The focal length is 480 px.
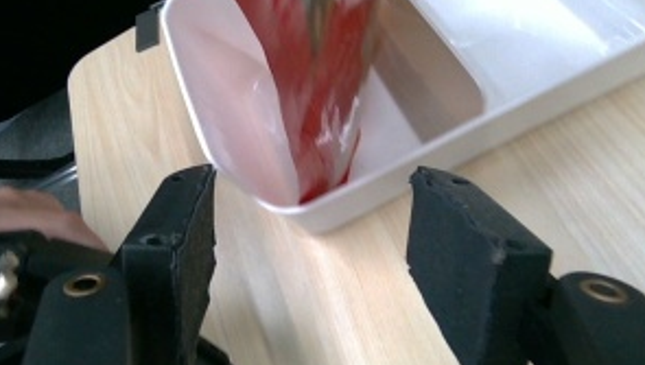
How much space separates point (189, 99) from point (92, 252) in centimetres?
7.9

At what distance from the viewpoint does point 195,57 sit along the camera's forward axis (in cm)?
26.8

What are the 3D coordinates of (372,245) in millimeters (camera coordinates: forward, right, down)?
(259, 26, 33)

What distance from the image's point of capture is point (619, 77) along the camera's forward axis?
0.240 metres

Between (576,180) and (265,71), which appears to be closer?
(576,180)

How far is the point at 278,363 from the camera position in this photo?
0.247 meters

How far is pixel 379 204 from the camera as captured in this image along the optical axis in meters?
0.257

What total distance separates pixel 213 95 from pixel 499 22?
178 millimetres

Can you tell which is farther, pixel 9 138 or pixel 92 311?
pixel 9 138

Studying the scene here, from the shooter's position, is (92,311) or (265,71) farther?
(265,71)

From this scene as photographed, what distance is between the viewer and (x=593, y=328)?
2.55 inches

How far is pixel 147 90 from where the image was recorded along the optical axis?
1.196 feet

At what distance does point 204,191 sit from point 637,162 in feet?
0.740

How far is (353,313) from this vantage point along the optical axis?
24.7cm

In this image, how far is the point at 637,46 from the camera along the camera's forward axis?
21.8 centimetres

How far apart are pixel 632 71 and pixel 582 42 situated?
0.045 metres

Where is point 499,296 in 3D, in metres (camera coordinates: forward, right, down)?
(0.077, 0.027, 0.017)

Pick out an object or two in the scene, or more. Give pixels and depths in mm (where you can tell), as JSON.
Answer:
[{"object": "red bag", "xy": [296, 25]}, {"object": "white tray", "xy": [567, 90], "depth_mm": 226}]
